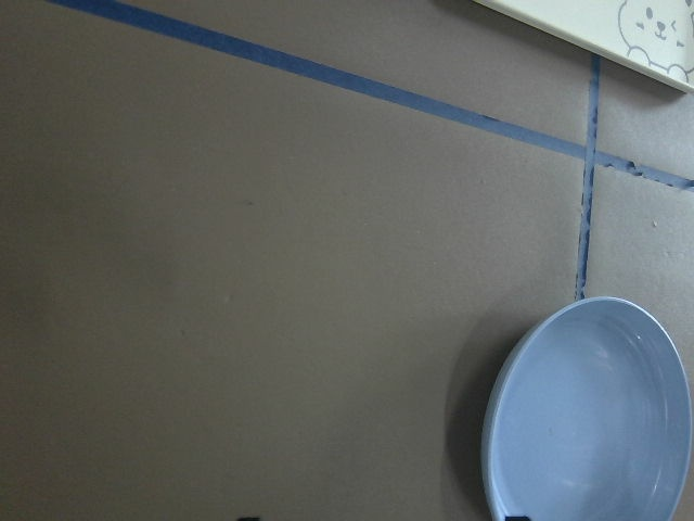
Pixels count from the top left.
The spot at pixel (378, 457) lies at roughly 0.31 metres from the camera.
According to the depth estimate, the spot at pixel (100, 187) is 0.25 metres from the camera.
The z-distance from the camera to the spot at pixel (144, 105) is 0.25 metres.
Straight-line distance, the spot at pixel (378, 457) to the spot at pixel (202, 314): 0.14 metres.
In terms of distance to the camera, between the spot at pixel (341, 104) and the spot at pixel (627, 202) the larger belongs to the spot at pixel (627, 202).
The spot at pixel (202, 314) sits 0.26 metres from the camera.
